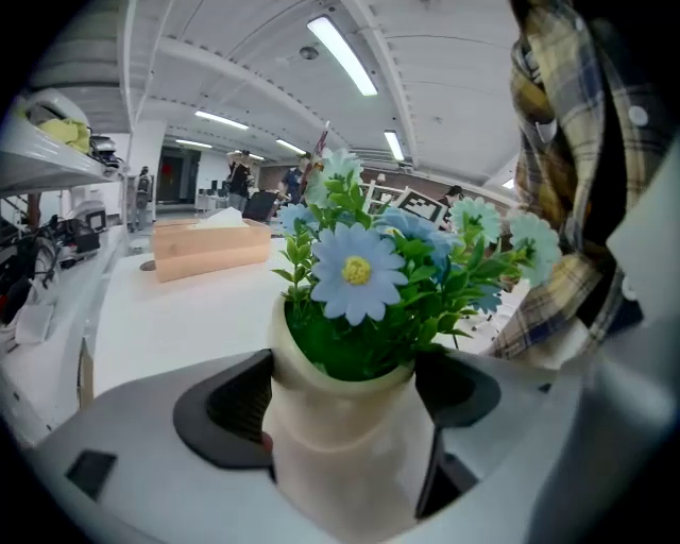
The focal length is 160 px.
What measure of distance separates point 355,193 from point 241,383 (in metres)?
0.129

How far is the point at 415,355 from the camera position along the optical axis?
93mm

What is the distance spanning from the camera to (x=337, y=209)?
100 mm

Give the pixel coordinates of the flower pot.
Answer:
[340,424]

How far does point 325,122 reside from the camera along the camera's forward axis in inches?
112.79

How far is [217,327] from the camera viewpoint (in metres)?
0.151

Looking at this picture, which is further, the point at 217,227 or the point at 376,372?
the point at 217,227

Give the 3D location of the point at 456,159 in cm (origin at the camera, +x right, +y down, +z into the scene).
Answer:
(266.9, -259.1, 285.2)

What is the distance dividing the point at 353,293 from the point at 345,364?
47mm

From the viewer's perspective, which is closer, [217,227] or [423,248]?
[423,248]

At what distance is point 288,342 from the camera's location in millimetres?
90

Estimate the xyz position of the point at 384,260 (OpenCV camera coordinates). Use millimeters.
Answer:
(21, -5, 80)

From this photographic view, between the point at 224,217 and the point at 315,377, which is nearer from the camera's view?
the point at 315,377

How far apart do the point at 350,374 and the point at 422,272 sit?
0.074 metres

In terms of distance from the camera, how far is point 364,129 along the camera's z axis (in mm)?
2844

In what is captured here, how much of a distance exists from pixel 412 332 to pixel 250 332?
0.169 meters

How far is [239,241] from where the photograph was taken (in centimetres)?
28.1

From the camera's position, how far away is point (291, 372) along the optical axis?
86 mm
